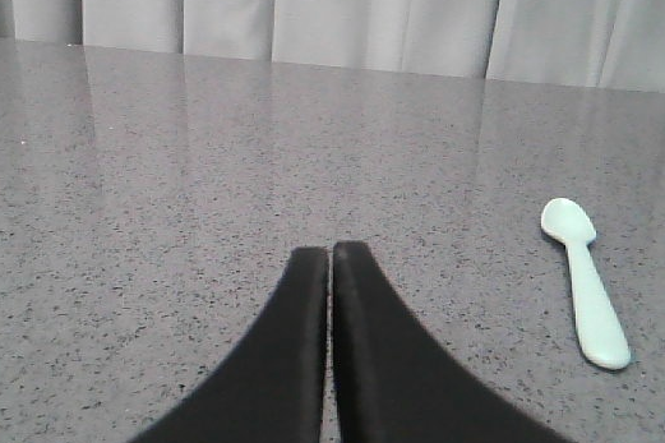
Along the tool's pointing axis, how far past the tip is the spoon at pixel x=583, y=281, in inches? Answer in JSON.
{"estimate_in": 7.4}
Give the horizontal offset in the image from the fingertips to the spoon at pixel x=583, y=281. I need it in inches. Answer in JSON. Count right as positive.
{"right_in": 5.7}
